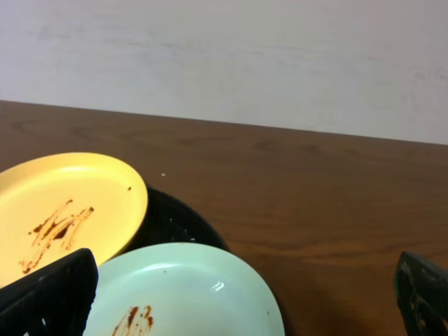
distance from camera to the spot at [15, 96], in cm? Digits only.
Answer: 63.9
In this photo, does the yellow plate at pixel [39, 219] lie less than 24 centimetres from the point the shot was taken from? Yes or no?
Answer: no
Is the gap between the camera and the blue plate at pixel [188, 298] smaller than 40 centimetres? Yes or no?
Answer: yes
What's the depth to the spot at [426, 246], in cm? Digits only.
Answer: 33.9
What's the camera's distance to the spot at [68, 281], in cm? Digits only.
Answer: 8.4
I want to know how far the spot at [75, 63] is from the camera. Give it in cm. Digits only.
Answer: 58.5
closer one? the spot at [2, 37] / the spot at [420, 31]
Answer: spot at [420, 31]
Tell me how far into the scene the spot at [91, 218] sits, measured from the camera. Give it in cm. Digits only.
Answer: 33.1
